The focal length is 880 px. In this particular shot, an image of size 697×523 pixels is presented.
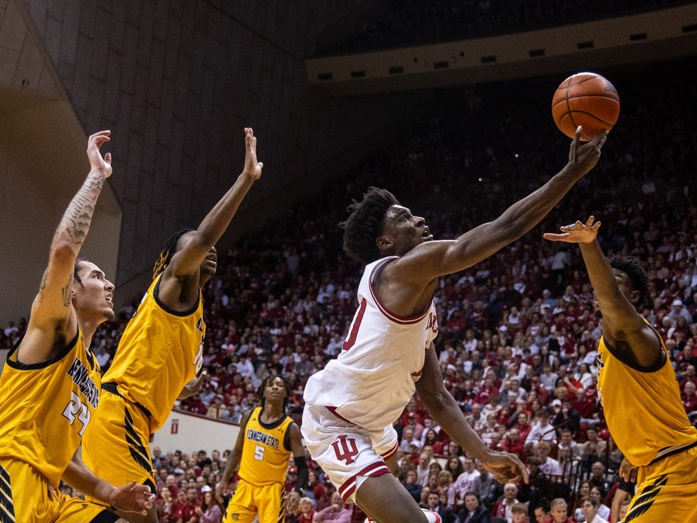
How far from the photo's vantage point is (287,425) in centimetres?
892

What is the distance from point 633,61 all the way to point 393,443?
20.1 m

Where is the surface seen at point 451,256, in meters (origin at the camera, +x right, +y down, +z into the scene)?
(0.44, -0.02, 3.71)

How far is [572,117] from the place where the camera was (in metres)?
4.40

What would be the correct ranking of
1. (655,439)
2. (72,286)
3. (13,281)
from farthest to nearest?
(13,281) → (655,439) → (72,286)

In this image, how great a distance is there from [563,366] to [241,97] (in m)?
14.2

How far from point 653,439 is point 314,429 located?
1.96 meters

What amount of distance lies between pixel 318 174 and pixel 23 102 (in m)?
9.54

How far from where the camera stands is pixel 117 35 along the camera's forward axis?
2066 cm

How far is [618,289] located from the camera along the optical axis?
463cm

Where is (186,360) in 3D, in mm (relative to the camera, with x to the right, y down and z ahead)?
(-960, 588, 5183)

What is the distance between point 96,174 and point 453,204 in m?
20.5

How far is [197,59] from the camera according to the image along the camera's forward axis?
22.8m

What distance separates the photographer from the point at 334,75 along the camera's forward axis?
2577 cm

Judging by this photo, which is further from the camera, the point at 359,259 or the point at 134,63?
the point at 134,63

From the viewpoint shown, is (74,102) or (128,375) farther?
(74,102)

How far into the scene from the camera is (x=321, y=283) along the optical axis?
71.4 ft

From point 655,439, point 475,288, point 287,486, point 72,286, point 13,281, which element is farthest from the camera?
point 13,281

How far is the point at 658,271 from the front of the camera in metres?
15.4

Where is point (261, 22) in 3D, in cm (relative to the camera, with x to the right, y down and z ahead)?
(-245, -673, 2467)

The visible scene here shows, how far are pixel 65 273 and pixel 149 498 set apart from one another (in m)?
1.08

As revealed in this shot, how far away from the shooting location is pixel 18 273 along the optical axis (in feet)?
71.7

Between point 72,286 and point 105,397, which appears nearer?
point 72,286
